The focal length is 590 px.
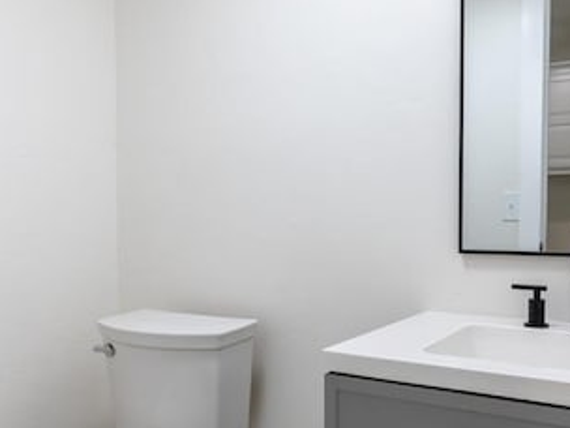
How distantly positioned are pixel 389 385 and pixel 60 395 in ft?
4.51

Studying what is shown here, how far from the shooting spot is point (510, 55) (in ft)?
4.42

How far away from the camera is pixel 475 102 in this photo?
1.39 meters

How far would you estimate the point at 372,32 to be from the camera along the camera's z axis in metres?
1.57

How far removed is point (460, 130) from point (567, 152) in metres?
0.26

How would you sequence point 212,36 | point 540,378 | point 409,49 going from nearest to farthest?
point 540,378
point 409,49
point 212,36

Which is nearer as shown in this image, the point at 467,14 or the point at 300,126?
the point at 467,14

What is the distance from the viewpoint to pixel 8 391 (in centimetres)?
186

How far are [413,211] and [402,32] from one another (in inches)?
18.1

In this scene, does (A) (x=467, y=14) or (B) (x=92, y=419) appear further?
(B) (x=92, y=419)

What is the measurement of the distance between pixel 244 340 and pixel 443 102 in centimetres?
85

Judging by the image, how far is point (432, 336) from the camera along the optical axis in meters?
1.17

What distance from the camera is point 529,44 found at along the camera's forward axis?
133cm

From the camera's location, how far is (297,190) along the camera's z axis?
170 centimetres

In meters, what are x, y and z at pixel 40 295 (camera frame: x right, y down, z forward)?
(-0.74, 0.26, 1.95)

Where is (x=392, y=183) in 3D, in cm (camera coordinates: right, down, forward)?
(29, -8, 153)

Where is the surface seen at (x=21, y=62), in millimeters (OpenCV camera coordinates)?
(-772, -448, 1928)

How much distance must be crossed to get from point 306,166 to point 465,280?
56cm

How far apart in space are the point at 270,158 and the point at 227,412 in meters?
0.73

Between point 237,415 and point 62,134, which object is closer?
point 237,415

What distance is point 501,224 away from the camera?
136 centimetres

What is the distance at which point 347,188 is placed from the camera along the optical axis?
160cm

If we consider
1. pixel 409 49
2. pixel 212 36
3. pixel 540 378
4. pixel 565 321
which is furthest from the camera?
pixel 212 36
